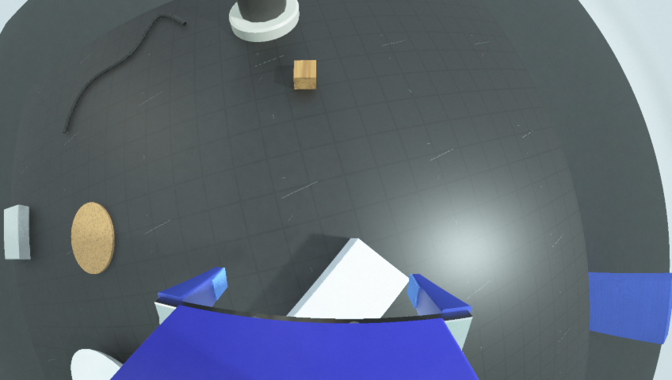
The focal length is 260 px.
Query: What is the two-direction offset between the gripper axis and the block at column 353, row 286?
Result: right by 24 mm / down by 36 mm
Query: fingers to the cube at column 304, row 74 how far
Result: about 200 mm
Query: Quick sanity check: is the coaster at column 93, row 237 closer than 200 mm to the end effector tips? Yes or no?
Result: no
Query: Pixel column 80, row 117 - right of the hand or not? Yes or no?
Result: no
